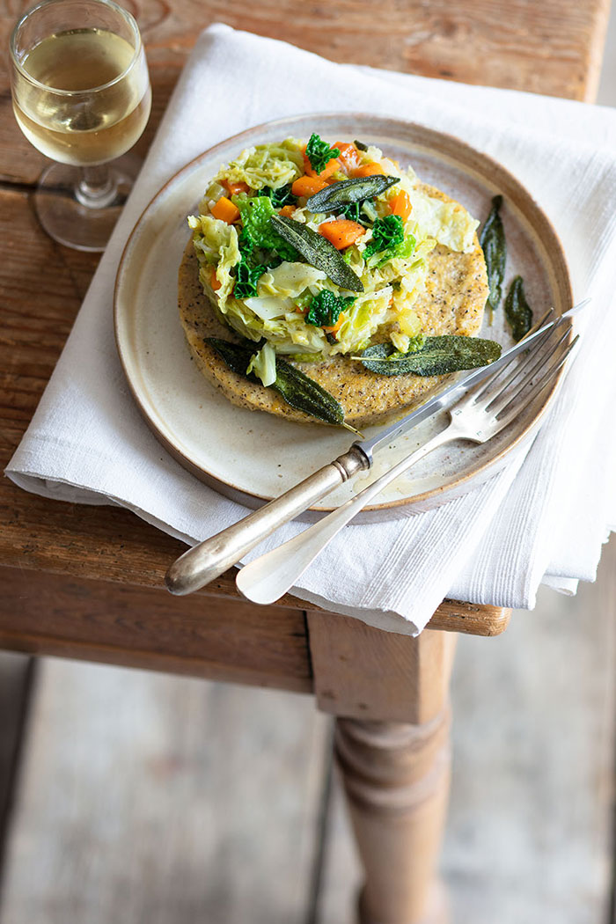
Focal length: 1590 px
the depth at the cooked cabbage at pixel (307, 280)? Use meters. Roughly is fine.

0.70

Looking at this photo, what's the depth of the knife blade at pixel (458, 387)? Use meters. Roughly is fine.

0.71

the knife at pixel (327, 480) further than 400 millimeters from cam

yes

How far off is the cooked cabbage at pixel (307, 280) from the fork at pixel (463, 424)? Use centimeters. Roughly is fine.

9

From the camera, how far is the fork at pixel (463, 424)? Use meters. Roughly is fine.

0.71

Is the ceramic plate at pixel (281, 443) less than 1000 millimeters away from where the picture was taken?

yes

